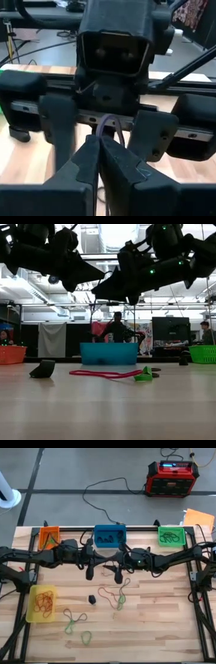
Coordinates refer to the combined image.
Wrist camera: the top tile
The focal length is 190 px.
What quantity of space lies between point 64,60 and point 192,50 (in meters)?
2.494

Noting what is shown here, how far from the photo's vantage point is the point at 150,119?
0.455ft

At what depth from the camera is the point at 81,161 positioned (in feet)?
0.237

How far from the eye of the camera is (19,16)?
81.5cm

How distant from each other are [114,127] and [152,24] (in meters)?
0.081

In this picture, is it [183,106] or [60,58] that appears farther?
[60,58]

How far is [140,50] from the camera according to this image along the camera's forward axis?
130mm

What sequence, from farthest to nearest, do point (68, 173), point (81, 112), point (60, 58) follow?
1. point (60, 58)
2. point (81, 112)
3. point (68, 173)

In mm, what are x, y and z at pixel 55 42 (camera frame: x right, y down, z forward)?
(-962, -1191, 3466)

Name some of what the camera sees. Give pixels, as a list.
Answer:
- dark band (106, 127)

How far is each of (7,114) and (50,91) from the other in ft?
0.159

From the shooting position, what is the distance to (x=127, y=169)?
2.70 inches

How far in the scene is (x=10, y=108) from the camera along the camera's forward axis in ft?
0.524

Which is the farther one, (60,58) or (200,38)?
(200,38)

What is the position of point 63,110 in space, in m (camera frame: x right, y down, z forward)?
(-0.032, 0.002, 0.137)

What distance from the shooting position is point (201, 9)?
391.0 cm

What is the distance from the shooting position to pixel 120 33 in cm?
11.9

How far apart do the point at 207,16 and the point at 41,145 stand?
4.282 m
